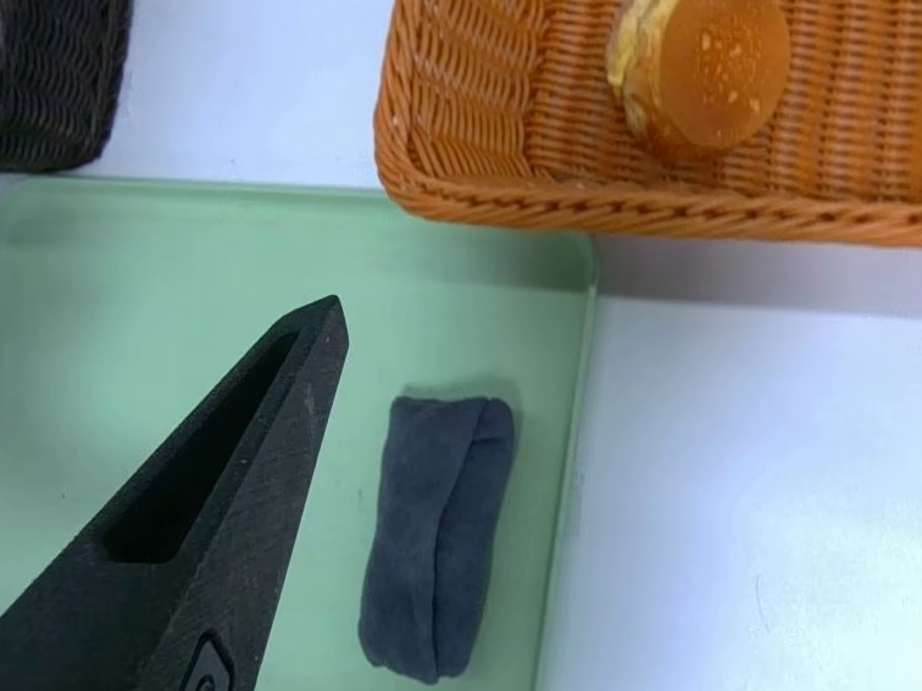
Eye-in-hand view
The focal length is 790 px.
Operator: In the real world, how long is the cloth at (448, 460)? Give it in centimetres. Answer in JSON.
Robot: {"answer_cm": 11.6}
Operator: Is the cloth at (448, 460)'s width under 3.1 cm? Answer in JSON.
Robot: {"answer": false}
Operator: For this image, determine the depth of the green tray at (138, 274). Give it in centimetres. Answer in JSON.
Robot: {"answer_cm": 45.2}
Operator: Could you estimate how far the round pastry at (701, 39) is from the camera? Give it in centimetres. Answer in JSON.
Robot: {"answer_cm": 31.5}
